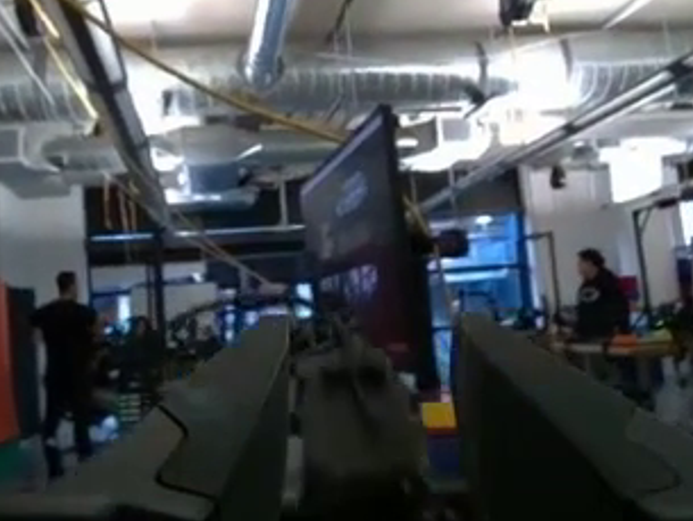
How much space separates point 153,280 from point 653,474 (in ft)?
18.47

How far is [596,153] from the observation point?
19.252 feet

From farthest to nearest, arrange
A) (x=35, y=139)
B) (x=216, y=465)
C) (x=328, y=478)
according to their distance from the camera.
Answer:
(x=35, y=139), (x=328, y=478), (x=216, y=465)

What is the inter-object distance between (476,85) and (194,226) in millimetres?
2352

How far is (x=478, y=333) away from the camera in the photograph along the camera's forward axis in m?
0.10

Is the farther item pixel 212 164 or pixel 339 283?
pixel 212 164

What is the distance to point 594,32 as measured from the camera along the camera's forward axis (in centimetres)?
479.8

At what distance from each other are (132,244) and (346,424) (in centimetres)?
544.5

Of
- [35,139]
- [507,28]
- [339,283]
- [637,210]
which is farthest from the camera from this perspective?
[637,210]

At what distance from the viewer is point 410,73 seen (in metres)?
4.66

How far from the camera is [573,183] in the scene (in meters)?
5.82

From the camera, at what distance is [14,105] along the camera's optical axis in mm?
4366

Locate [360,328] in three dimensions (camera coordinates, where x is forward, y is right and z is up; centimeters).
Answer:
(114.9, 1.9, -10.3)

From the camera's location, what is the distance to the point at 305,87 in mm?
4605

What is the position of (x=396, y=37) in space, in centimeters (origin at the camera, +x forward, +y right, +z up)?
(474.6, 31.8, 144.6)

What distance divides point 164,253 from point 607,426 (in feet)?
18.71

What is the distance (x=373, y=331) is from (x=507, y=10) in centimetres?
370.1

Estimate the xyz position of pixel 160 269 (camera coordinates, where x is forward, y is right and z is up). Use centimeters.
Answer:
(548.2, -140.2, -6.5)

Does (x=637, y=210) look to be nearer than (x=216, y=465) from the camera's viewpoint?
No

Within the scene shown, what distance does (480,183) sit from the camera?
586.2 cm

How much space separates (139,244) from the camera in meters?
5.60

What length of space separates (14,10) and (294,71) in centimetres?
163.8

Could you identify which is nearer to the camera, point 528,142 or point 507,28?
point 507,28
